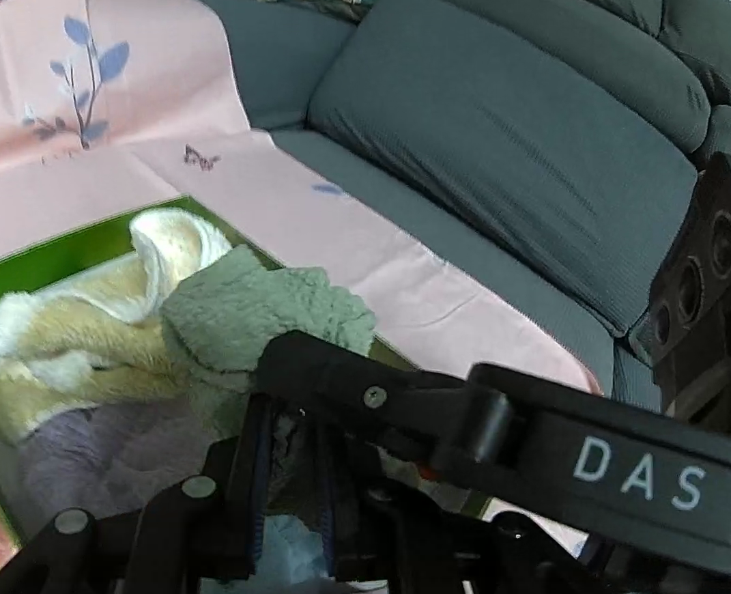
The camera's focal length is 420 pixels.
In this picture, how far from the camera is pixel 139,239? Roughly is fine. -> 15cm.
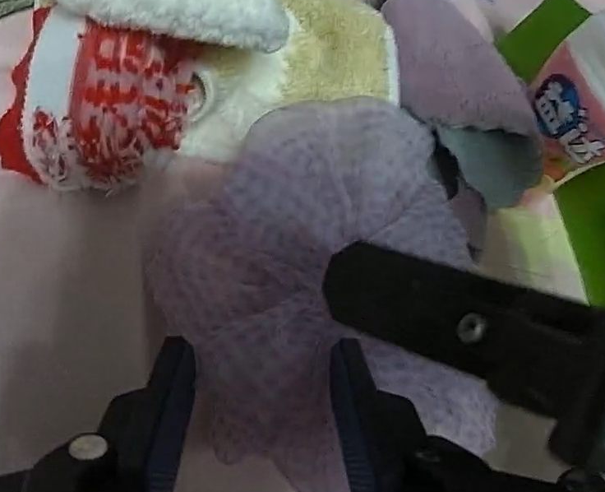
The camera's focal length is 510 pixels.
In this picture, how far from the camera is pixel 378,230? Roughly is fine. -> 14cm.
